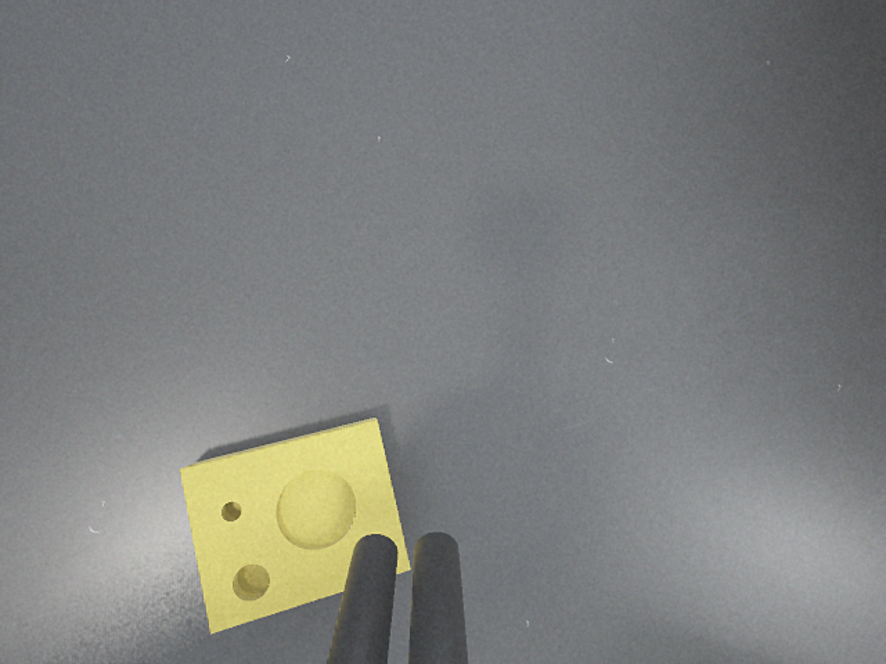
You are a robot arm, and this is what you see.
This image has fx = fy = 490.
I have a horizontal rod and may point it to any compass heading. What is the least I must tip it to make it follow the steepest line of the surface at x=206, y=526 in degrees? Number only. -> 0
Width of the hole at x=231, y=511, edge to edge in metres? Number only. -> 0.007
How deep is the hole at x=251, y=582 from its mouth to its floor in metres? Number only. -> 0.007
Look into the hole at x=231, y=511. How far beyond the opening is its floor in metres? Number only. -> 0.008
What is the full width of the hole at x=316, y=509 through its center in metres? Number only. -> 0.030
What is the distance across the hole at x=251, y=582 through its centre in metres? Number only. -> 0.013
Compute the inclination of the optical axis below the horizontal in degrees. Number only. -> 77
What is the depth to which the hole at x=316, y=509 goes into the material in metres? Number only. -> 0.004
